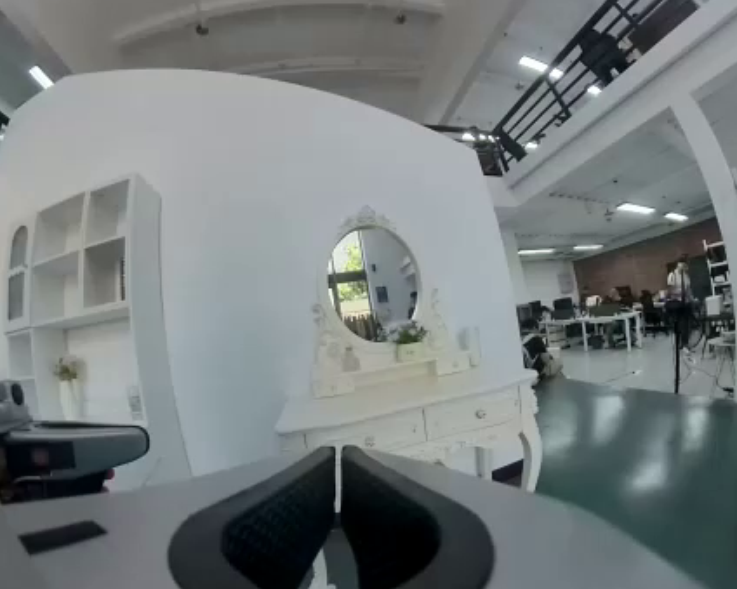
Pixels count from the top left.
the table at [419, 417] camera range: 0.812 m
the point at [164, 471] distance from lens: 0.749 m
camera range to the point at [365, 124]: 1.421 m
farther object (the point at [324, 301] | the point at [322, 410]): the point at [324, 301]
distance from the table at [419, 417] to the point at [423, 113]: 5.474 m
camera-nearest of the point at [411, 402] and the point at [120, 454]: the point at [120, 454]
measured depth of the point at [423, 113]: 4.578 m
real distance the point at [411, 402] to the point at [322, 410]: 0.311 m
